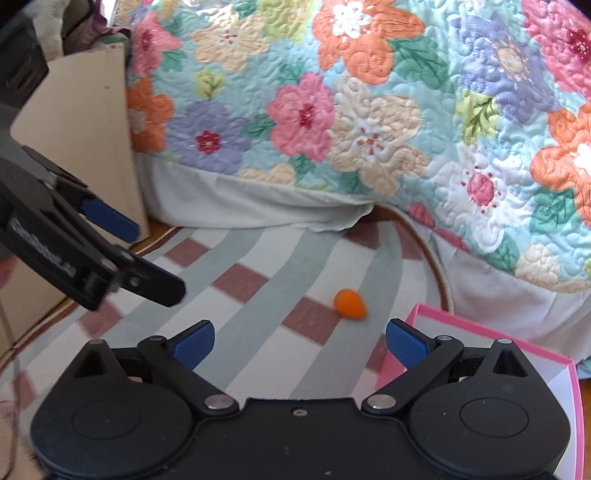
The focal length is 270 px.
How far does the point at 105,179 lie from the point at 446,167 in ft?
1.67

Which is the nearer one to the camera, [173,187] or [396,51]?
[396,51]

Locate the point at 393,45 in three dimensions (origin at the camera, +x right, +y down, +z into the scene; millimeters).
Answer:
(109, -248, 231)

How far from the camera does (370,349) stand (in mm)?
356

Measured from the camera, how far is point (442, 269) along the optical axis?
337mm

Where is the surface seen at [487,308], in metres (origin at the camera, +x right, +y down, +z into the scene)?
(0.264, 0.068, 0.317)

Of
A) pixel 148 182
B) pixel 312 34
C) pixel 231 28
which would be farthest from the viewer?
pixel 148 182

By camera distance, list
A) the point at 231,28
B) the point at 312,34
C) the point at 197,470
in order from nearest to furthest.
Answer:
the point at 197,470, the point at 312,34, the point at 231,28

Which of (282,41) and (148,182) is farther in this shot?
(148,182)

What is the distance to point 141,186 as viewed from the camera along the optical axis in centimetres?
49.9

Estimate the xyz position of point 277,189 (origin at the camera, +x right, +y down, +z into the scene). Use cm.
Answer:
(-3.9, -12.3, 47.1)

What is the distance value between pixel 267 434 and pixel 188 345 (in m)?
0.06

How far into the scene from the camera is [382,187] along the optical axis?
0.36 metres

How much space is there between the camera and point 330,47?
0.29 m

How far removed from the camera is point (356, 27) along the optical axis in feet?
0.79

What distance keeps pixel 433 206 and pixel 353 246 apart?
0.596 feet

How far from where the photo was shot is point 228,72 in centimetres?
38.8

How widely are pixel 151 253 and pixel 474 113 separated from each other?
0.56 meters

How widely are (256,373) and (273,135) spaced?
1.250 ft

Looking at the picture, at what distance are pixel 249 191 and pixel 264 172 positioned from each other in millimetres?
46

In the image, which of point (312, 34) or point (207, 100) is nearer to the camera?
point (312, 34)

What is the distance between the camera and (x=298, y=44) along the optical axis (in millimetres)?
357

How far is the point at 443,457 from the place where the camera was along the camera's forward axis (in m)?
0.04
